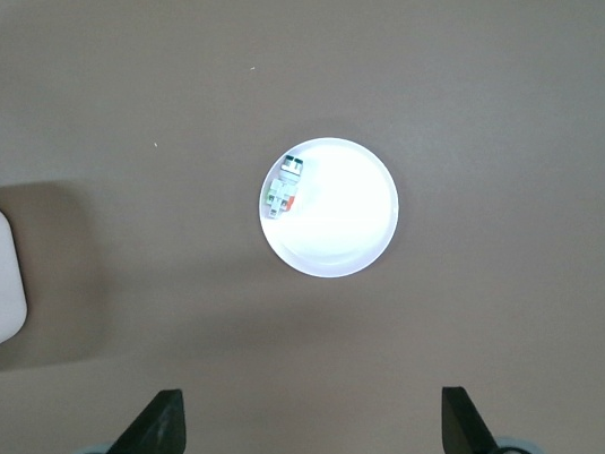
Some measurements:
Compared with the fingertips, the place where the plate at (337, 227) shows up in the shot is higher.
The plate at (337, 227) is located 438 mm from the end effector's fingertips.
